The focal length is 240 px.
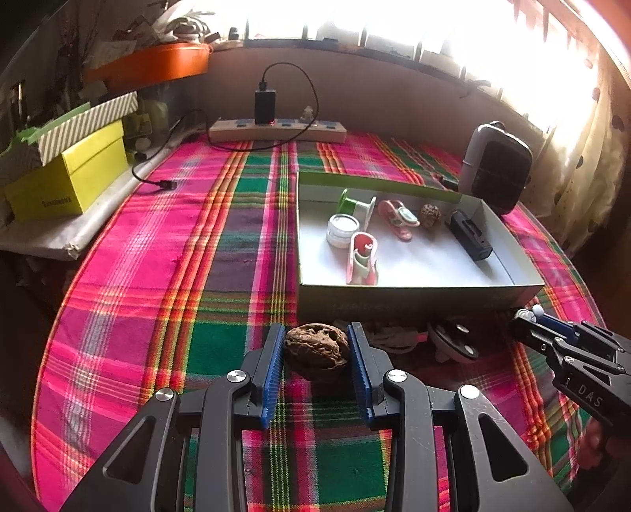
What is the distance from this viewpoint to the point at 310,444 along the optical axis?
0.105 m

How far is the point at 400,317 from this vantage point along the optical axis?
160mm

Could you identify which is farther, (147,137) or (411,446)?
(147,137)

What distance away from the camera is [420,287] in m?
0.137

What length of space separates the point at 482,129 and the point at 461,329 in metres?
0.306

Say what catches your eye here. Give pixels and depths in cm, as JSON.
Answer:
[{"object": "box", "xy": [414, 294], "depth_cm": 14.1}, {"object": "walnut", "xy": [318, 351], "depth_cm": 10.1}, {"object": "plaid tablecloth", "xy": [220, 244], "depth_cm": 19.8}]

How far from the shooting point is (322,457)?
0.100m

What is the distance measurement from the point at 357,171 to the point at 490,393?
31.2cm

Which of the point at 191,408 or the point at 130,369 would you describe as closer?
the point at 191,408

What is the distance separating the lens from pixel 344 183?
0.238 meters

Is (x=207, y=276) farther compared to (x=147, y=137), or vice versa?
(x=147, y=137)

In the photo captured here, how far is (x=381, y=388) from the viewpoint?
0.240 feet

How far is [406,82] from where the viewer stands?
430mm

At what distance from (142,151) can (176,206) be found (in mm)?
277

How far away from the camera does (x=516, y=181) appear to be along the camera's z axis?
0.859 feet

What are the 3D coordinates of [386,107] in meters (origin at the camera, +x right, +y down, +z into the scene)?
(0.173, -0.392, 0.481)

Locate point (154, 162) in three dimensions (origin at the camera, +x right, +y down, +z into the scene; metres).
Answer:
(-0.271, -0.177, 0.316)

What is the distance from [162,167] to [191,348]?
30.8cm
